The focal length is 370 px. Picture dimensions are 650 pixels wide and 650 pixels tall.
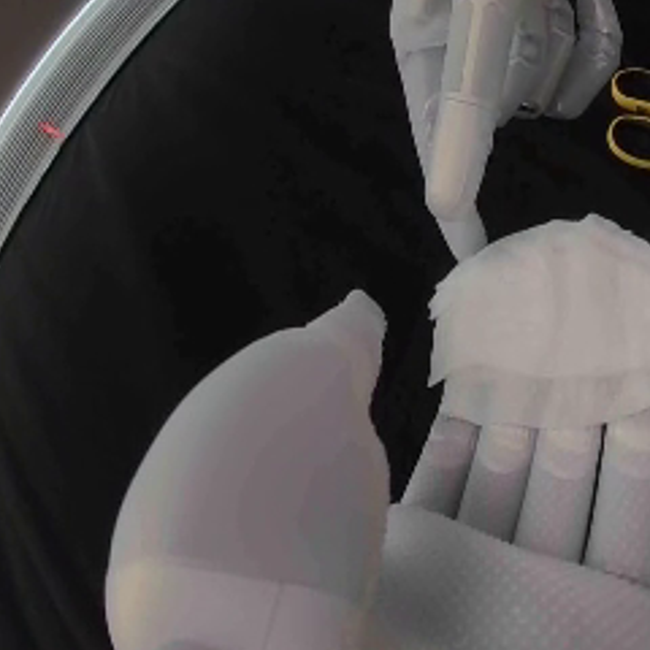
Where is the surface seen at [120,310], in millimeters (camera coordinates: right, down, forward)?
(-473, -30, 789)

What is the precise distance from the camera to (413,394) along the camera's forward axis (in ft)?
1.955

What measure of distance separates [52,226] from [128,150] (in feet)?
0.986

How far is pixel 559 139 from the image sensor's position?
593 mm

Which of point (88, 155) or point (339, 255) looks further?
point (88, 155)

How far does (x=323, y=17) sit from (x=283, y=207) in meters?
0.508

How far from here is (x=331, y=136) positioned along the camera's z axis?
0.773 m

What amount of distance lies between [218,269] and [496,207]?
55.7 centimetres

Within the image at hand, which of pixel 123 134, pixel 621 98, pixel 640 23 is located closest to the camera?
pixel 621 98

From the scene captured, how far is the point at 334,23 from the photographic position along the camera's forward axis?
0.876m

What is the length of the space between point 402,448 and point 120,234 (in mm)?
777

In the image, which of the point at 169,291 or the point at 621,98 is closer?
the point at 621,98

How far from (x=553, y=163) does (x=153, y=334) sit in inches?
33.67

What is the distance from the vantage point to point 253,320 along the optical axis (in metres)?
0.699

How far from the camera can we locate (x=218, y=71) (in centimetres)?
92.7

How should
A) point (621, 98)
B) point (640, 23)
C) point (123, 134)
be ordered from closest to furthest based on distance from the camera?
point (621, 98) < point (640, 23) < point (123, 134)

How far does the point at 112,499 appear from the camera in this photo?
2.224ft

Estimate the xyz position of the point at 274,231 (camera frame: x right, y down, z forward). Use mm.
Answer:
(-103, -152, 741)

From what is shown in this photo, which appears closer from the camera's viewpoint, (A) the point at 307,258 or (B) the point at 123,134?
(A) the point at 307,258

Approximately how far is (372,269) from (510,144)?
1.124 ft

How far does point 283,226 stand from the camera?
0.740m

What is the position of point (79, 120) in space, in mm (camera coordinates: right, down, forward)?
(-833, -545, 1034)

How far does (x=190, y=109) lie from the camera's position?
909mm
